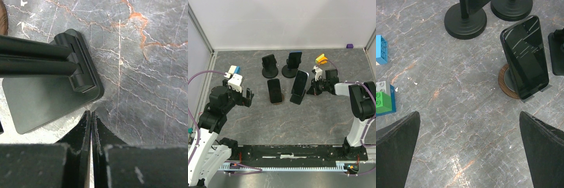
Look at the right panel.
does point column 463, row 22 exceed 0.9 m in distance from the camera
No.

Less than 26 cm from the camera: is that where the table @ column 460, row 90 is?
No.

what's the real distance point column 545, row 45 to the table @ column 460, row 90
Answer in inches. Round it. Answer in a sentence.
The segment joining point column 545, row 45 and the table @ column 460, row 90 has a length of 9 in.

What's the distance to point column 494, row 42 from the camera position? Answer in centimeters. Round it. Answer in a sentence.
Looking through the camera, point column 494, row 42 is about 43 cm away.

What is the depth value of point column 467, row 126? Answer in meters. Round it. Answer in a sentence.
The distance from the camera to point column 467, row 126 is 0.37 m.

